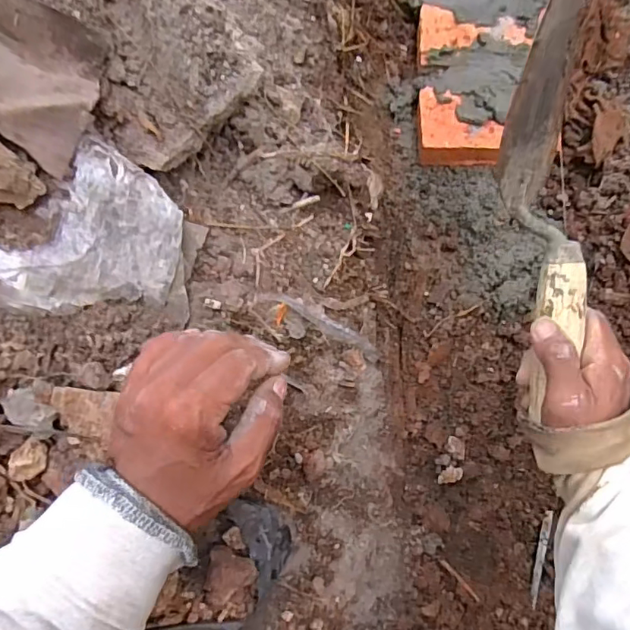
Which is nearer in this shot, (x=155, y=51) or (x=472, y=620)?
(x=155, y=51)

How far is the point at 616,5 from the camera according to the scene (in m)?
0.606

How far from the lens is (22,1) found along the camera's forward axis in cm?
32.7

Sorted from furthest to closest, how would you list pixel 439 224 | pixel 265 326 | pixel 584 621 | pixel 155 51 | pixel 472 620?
pixel 439 224
pixel 472 620
pixel 265 326
pixel 155 51
pixel 584 621

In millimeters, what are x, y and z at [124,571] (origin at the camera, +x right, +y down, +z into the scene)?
(-95, 131, 271)

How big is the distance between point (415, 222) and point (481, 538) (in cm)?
36.6

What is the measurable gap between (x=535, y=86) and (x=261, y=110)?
0.247 m

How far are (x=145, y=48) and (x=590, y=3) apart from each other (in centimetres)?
48.6

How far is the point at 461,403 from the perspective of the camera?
0.570 m

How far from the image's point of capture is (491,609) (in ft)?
1.699

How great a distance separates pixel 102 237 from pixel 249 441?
155mm

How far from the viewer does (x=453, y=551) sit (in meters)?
0.542

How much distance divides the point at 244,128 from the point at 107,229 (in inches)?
6.43

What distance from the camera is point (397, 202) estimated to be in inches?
24.29

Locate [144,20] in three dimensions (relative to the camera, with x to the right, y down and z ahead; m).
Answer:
(-0.101, -0.179, 0.363)

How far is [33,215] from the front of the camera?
12.98 inches

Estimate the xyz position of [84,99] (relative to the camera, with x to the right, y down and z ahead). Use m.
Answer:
(-0.126, -0.119, 0.331)

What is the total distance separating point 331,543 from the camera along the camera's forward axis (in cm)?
44.9

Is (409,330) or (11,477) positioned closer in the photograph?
(11,477)

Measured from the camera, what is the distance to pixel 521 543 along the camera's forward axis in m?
0.529

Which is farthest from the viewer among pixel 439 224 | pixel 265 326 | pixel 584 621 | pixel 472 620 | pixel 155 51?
pixel 439 224

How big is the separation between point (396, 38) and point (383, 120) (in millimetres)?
104

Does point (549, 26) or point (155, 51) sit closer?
point (549, 26)
